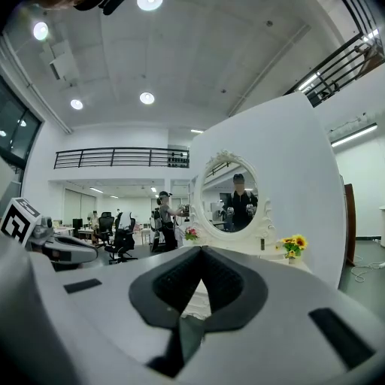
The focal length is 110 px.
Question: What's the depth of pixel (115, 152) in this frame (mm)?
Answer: 3995 mm

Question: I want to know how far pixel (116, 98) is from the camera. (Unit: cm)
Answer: 344 cm

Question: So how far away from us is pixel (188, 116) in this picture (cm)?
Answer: 470 cm

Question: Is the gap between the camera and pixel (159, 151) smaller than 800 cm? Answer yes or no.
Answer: yes

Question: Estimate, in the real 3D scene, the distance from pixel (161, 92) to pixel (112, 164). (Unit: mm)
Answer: 3426 mm

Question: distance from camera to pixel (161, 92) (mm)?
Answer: 3561 mm

